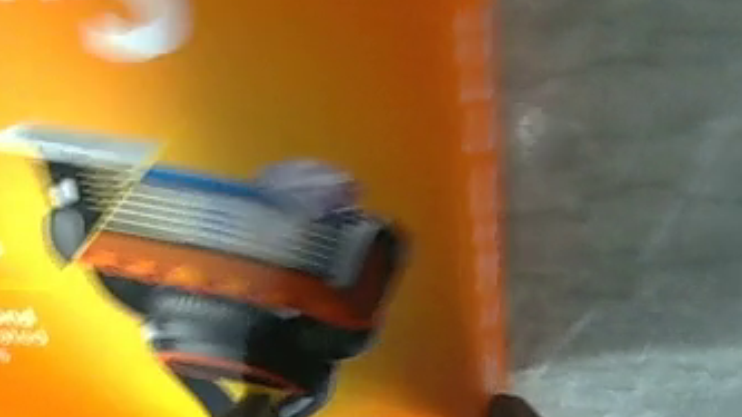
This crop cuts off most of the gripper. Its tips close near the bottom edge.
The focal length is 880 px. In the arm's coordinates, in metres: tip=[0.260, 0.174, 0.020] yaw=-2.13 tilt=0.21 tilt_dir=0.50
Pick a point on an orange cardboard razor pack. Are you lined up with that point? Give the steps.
Orange cardboard razor pack: pixel (105, 56)
Spot straight below the gripper: (388, 412)
Offset right in the picture ~ -0.034 m
Offset up in the picture ~ 0.064 m
Picture right, in the arm's axes = (cos(yaw), sin(yaw)) = (cos(-2.13), sin(-2.13)) = (-0.531, -0.848)
Picture up, in the arm's axes = (-sin(yaw), cos(yaw)) = (0.848, -0.531)
Move = offset right * picture right + offset up * picture up = -0.034 * (-0.531, -0.848) + 0.064 * (0.848, -0.531) = (0.072, -0.005) m
Target = tip + move = (0.260, 0.174) + (0.072, -0.005) = (0.332, 0.169) m
Distance to move = sqrt(0.072**2 + (-0.005)**2) = 0.072 m
Lined up (within 0.02 m)? 0.072 >= 0.02, so no
